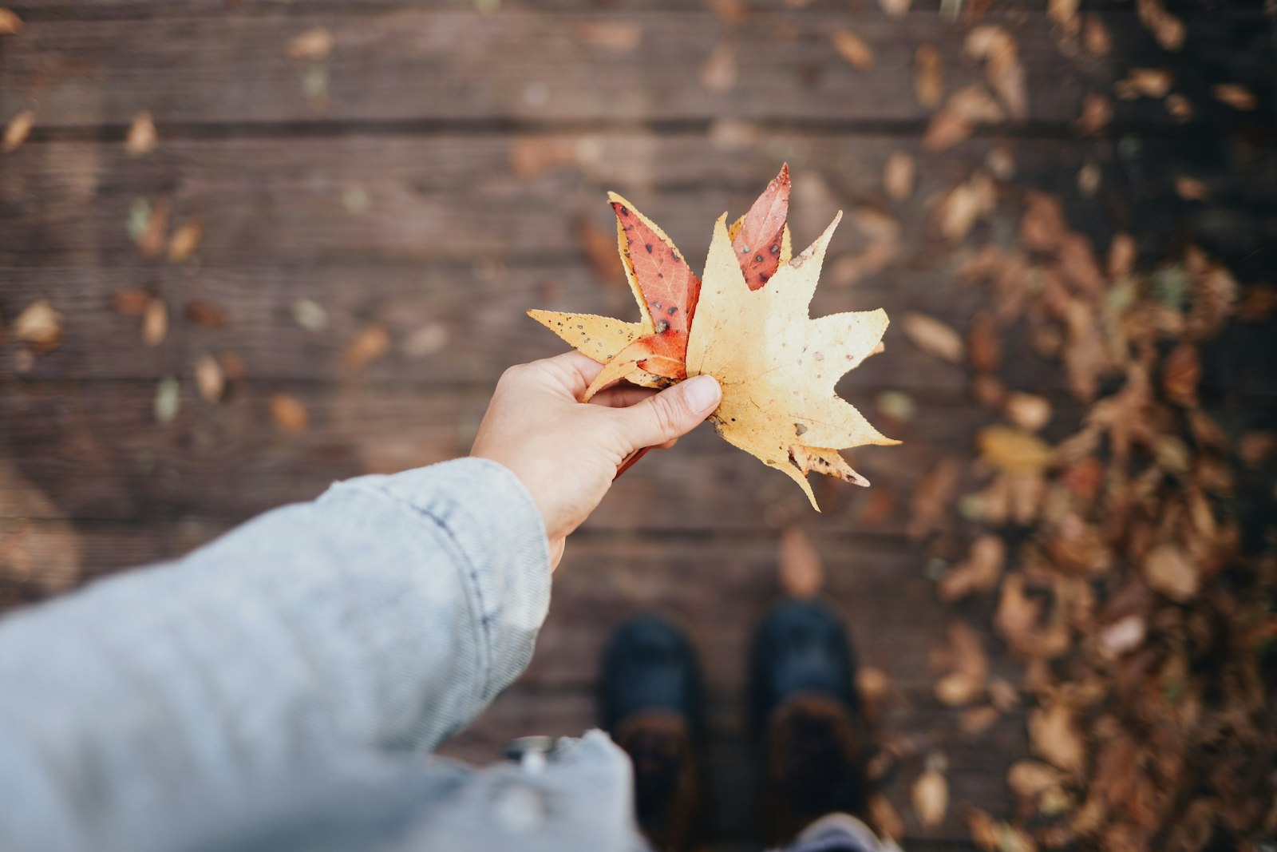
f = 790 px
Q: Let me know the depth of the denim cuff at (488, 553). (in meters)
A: 0.43 m or so.
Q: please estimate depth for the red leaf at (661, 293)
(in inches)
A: Its depth is about 19 in.
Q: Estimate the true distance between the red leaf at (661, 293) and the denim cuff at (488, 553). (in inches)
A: ~7 in
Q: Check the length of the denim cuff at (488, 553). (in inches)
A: It comes to about 5 in.
